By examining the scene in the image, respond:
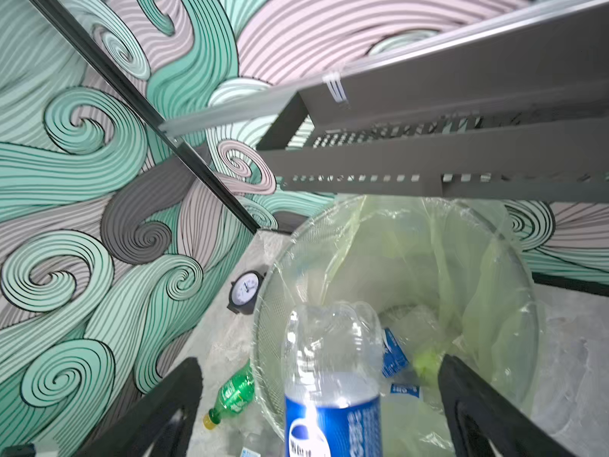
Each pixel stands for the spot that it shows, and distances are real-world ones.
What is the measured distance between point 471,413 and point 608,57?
0.903ft

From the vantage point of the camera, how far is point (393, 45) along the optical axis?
28.7 cm

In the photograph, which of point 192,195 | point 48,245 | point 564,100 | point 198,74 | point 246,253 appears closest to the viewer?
point 564,100

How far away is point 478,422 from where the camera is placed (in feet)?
0.23

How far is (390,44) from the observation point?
0.946ft

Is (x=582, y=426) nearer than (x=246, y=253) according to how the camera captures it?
Yes

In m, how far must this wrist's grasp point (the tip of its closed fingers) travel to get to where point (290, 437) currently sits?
0.07

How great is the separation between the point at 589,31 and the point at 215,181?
782 mm

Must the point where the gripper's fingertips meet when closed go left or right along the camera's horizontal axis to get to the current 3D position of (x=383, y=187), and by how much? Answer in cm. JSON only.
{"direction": "right", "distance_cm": 7.1}

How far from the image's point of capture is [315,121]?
37.8cm

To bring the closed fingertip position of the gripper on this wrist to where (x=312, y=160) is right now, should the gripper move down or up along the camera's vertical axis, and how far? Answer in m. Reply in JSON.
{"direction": "up", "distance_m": 0.114}

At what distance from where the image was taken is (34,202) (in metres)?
0.54

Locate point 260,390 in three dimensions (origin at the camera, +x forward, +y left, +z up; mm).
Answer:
(239, 39, -138)

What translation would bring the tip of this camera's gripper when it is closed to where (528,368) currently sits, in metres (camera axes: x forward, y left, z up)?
(0.064, -0.140, -0.036)

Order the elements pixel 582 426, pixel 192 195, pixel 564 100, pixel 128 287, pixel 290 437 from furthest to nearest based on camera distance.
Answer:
pixel 192 195 → pixel 128 287 → pixel 582 426 → pixel 564 100 → pixel 290 437

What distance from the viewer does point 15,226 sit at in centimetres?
52.4

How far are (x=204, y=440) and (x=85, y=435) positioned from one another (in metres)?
0.32

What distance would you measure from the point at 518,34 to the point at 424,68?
7.6 cm

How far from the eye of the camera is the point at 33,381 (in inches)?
22.38

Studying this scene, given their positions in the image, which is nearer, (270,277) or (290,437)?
(290,437)

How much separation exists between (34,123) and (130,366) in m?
0.56

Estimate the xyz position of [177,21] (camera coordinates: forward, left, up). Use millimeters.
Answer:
(416, 201, 309)

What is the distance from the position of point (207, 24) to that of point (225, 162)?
335 mm

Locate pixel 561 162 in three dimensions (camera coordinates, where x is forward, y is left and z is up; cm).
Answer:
(14.3, -15.2, 3.7)

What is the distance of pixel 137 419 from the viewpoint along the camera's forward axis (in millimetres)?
68

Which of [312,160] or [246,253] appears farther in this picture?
[246,253]

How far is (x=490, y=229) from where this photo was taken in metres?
0.22
